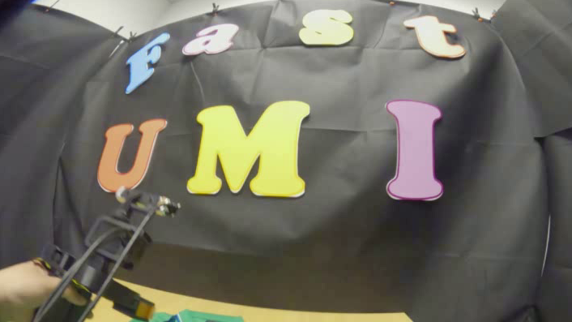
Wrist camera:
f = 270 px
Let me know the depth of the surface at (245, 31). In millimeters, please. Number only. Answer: 964
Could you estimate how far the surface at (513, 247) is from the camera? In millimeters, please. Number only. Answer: 456
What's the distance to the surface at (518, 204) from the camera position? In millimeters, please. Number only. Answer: 496
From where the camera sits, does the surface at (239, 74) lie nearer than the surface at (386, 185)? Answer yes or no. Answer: no
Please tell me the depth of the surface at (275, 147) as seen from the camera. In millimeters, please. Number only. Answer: 725
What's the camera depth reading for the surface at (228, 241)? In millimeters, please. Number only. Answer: 646
